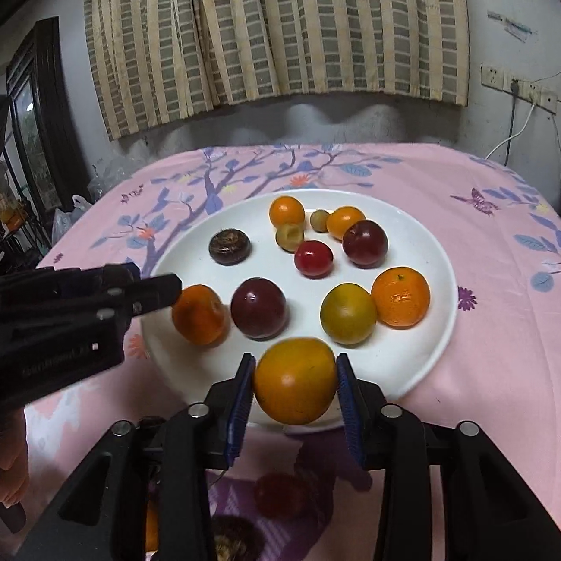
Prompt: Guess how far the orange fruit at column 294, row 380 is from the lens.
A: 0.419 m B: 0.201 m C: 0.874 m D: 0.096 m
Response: D

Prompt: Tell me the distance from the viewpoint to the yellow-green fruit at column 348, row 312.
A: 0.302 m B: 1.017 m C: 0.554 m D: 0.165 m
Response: D

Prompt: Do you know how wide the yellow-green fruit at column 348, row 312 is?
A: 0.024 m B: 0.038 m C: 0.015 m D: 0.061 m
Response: B

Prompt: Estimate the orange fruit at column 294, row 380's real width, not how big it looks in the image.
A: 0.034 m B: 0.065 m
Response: A

